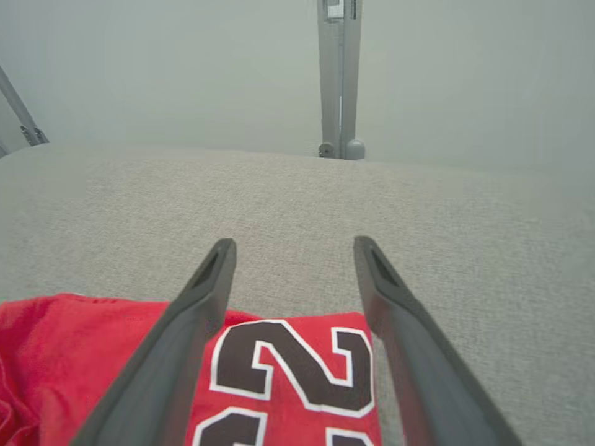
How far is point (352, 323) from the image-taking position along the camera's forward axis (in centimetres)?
16.7

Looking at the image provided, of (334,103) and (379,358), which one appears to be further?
(334,103)

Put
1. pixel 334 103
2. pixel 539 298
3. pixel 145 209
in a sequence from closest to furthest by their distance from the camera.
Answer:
1. pixel 539 298
2. pixel 145 209
3. pixel 334 103

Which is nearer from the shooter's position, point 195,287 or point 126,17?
point 195,287

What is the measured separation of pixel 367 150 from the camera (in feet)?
2.265

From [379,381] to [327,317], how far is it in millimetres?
50

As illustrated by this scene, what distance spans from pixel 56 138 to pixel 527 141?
1297 millimetres

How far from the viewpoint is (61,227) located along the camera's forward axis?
1.014ft

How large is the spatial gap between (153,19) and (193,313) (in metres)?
0.750

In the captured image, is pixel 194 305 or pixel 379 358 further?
pixel 379 358

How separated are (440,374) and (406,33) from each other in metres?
0.598

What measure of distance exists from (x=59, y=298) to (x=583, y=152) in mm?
781

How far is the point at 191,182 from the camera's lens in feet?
1.170

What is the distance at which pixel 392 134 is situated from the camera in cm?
64.5

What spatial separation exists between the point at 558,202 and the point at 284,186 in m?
0.268

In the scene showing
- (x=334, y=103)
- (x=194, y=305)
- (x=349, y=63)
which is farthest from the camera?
(x=334, y=103)

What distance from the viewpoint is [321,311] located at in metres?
0.214

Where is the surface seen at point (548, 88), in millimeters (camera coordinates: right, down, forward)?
(417, -224, 507)

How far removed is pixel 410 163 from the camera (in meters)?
0.674

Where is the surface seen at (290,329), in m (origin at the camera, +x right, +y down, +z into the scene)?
(-0.004, 0.057, 0.163)

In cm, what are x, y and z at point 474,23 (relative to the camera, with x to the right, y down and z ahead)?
(28.0, -31.7, 48.1)

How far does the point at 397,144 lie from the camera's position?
657 millimetres

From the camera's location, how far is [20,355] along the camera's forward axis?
0.163 m
